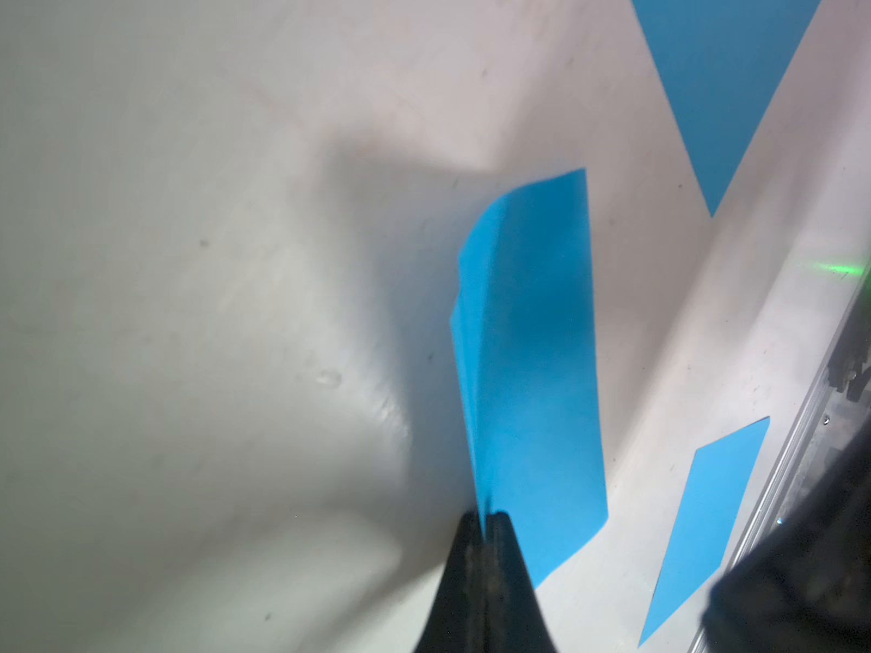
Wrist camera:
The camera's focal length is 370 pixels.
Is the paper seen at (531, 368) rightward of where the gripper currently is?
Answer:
yes
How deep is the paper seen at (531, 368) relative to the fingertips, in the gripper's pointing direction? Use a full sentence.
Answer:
The paper seen at (531, 368) lies ahead of the gripper tips, along the gripper axis, by 16 mm.
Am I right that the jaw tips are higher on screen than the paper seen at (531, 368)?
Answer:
No.
